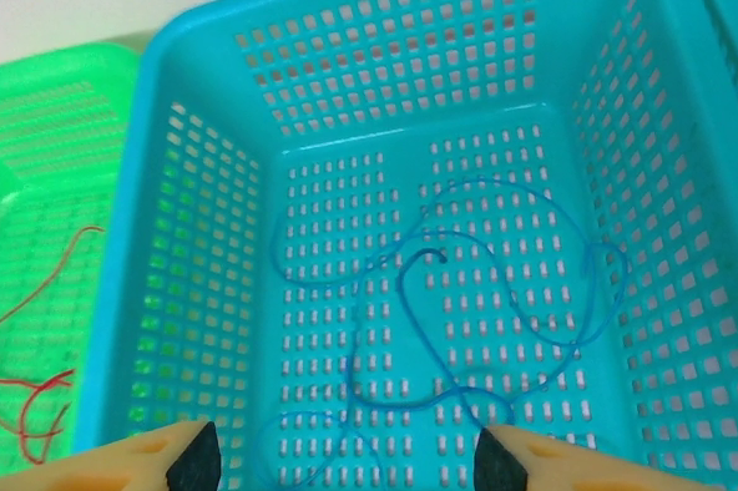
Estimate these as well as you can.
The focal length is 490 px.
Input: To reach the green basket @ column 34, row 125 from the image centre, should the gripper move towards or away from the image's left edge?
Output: towards
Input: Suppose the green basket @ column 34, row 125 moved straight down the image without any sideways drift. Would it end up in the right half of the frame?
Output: no
